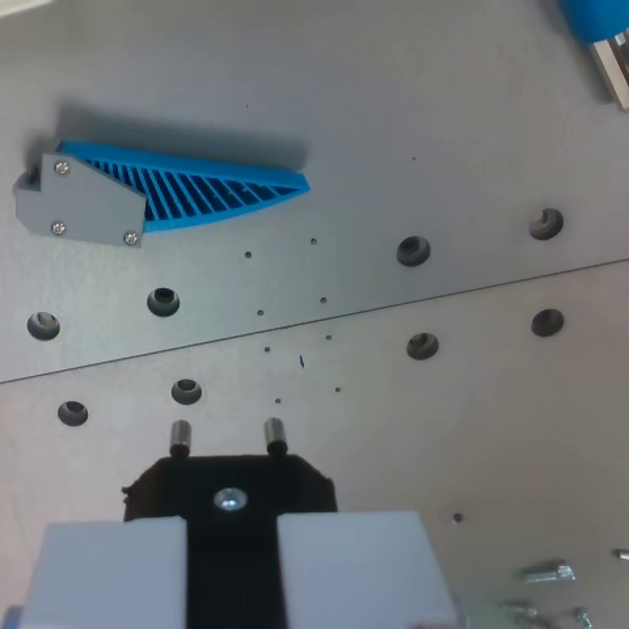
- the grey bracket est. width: 38 millimeters
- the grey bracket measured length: 62 millimeters
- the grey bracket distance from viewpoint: 381 millimeters
